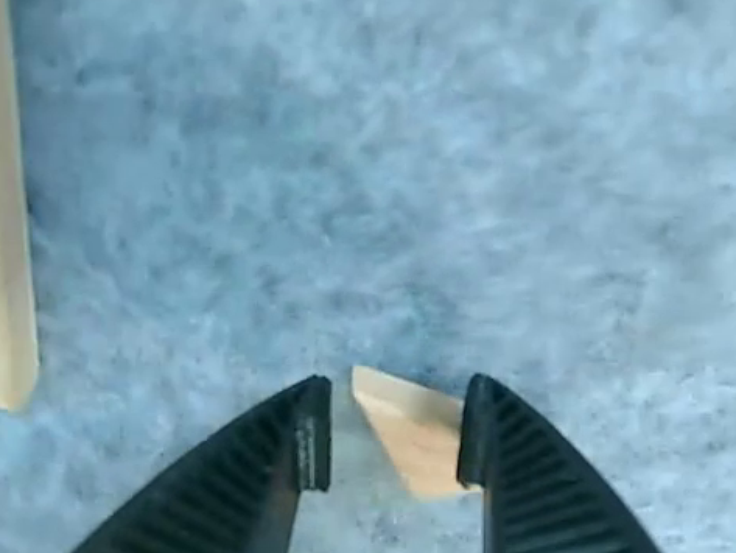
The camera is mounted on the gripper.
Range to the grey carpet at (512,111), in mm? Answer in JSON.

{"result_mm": 101}

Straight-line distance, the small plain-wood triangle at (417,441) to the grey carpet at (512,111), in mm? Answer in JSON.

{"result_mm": 63}

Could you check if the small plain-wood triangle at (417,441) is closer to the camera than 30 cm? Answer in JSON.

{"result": true}

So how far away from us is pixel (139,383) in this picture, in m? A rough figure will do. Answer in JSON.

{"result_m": 0.13}

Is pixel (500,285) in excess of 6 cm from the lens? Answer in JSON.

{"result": true}

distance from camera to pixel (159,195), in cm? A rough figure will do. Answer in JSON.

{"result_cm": 11}

